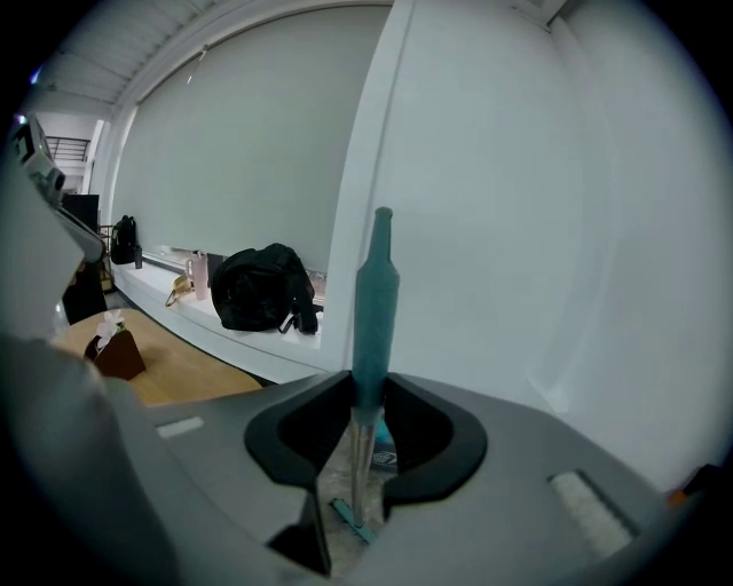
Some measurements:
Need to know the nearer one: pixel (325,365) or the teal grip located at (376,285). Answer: The teal grip located at (376,285)
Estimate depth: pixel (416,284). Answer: Approximately 534 mm
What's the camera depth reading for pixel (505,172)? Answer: Approximately 413 mm
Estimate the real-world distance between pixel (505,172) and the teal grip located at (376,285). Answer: Approximately 666 mm
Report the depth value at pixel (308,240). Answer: Approximately 747 mm
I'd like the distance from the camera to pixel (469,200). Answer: Approximately 454 mm
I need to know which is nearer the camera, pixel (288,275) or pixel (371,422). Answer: Pixel (371,422)
